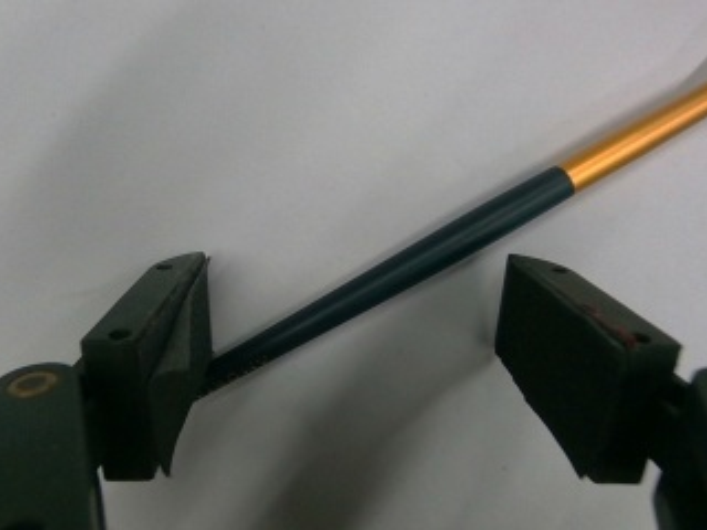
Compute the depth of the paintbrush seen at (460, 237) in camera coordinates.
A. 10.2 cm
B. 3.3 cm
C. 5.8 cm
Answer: A. 10.2 cm
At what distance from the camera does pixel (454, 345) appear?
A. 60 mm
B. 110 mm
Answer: B. 110 mm
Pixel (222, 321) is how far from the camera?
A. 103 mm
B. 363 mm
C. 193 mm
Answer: A. 103 mm
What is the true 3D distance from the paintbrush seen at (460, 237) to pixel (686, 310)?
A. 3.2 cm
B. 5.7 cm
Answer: B. 5.7 cm
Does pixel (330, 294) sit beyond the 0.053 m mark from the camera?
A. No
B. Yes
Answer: B. Yes
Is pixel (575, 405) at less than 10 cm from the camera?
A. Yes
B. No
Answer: A. Yes
